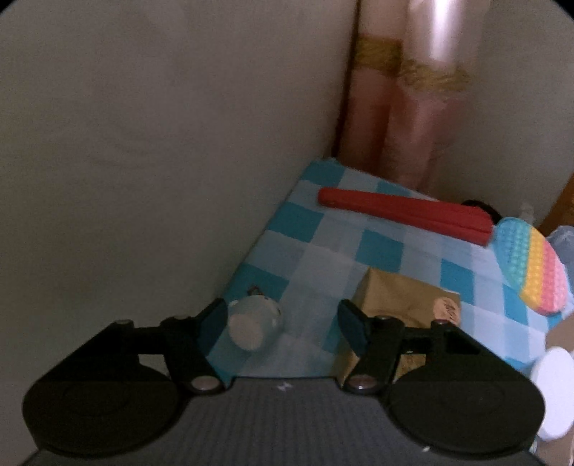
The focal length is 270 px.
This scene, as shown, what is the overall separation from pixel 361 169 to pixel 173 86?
490 millimetres

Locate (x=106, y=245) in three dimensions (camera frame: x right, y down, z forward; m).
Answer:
(-0.082, 0.003, 0.104)

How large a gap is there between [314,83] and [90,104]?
0.943 ft

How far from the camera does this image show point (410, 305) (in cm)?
18.6

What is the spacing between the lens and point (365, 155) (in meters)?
0.516

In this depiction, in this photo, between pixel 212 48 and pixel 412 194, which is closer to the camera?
pixel 212 48

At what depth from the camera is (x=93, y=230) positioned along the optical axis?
0.094 meters

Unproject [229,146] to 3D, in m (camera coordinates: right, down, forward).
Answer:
(-0.038, -0.065, 0.177)

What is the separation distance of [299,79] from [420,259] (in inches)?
9.87

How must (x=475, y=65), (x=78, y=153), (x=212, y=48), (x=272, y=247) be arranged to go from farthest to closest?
(x=475, y=65) > (x=272, y=247) > (x=212, y=48) > (x=78, y=153)

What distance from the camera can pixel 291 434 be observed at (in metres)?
0.041

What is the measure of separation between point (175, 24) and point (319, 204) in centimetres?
28.7

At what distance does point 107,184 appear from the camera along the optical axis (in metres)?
0.094

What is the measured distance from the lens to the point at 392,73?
0.379 metres

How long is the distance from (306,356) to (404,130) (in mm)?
381

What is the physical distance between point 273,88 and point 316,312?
0.206 m

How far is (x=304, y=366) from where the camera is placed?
211mm

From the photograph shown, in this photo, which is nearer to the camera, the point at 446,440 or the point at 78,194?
the point at 446,440

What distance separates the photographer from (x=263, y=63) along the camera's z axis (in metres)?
0.169

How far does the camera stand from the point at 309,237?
311 mm

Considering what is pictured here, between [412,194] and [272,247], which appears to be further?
[412,194]

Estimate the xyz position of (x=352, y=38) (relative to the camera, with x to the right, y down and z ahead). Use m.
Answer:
(0.123, -0.364, 0.372)

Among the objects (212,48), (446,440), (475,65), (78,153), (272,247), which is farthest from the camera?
(475,65)
